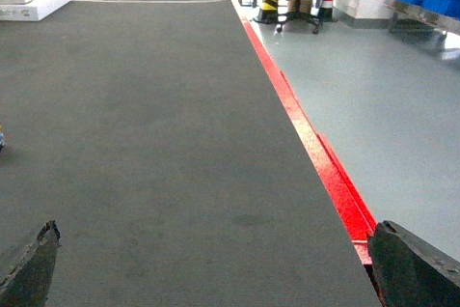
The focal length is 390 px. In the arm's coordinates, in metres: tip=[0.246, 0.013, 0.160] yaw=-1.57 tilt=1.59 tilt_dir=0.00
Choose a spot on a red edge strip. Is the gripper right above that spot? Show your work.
Red edge strip: pixel (355, 214)
Going straight down, the gripper lands: below the image
Error right in the image ≈ 0.190 m
Error up in the image ≈ 0.267 m
Image right, in the arm's axes = (cos(yaw), sin(yaw)) = (cos(-1.57), sin(-1.57)) = (0.001, -1.000)
Image up, in the arm's axes = (-sin(yaw), cos(yaw)) = (1.000, 0.001)
Move = error right · image right + error up · image up = 0.190 · (0.001, -1.000) + 0.267 · (1.000, 0.001) = (0.267, -0.190) m
Target = tip + move = (0.246, 0.013) + (0.267, -0.190) = (0.513, -0.177) m
Distance to move = √(0.267² + (-0.190)²) = 0.328 m
Lined up (within 0.02 m)? 0.328 ≥ 0.02, so no
